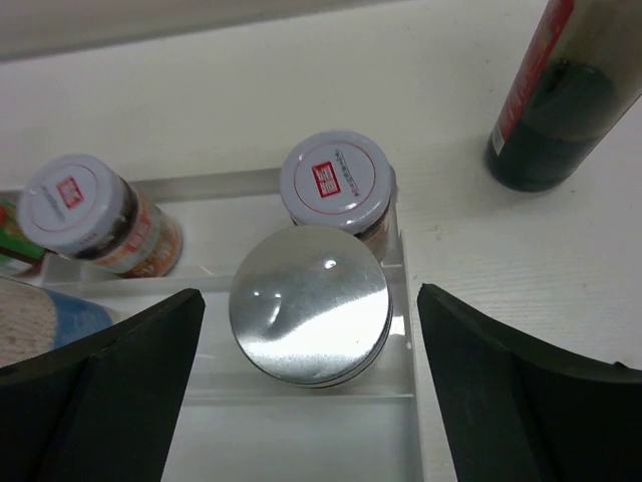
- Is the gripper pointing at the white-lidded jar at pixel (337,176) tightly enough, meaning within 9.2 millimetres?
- no
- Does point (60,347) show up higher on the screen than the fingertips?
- no
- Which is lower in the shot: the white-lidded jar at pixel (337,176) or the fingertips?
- the fingertips
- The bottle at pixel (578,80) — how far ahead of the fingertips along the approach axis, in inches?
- 4.1 inches
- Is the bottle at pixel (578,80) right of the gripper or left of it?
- right
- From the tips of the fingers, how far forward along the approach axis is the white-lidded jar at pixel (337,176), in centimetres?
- 8.5 centimetres
